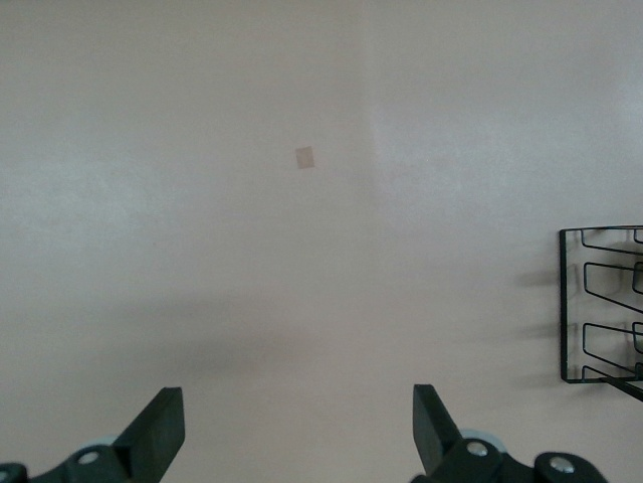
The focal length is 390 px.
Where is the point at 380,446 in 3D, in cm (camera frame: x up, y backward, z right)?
(-30.0, -58.1, 8.4)

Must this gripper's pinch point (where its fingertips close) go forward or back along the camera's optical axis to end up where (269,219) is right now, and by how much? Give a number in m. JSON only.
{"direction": "forward", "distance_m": 0.398}

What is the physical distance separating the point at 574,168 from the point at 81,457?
25.35 inches

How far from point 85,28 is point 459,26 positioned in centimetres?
53.0

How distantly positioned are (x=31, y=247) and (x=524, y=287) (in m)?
0.73

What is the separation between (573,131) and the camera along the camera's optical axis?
0.55 metres

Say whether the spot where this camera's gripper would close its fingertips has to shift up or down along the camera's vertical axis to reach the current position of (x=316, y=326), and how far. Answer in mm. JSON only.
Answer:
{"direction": "down", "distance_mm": 56}

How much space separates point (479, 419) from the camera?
578 millimetres

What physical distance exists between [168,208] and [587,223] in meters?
0.61

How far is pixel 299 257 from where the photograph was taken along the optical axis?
22.27 inches

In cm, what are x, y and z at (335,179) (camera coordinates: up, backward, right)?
(9.5, -55.9, 1.5)

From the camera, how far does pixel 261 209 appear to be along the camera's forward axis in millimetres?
562

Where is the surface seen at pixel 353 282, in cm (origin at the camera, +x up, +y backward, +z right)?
(-5.3, -56.8, 4.1)

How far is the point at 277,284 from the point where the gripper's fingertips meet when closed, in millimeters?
408

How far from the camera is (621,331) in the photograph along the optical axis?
570 millimetres

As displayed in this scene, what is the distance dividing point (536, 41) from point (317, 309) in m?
0.49

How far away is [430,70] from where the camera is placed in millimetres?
549

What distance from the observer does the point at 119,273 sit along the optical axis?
1.863ft

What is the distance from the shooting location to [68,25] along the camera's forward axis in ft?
1.80

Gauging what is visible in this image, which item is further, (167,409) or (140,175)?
(140,175)

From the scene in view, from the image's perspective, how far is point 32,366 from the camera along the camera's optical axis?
576 mm

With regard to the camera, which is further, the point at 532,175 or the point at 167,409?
the point at 532,175

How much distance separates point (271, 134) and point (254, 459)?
0.48 m

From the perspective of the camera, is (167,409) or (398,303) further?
(398,303)

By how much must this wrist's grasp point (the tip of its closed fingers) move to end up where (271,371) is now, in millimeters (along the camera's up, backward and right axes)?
(-124, -411, -68)
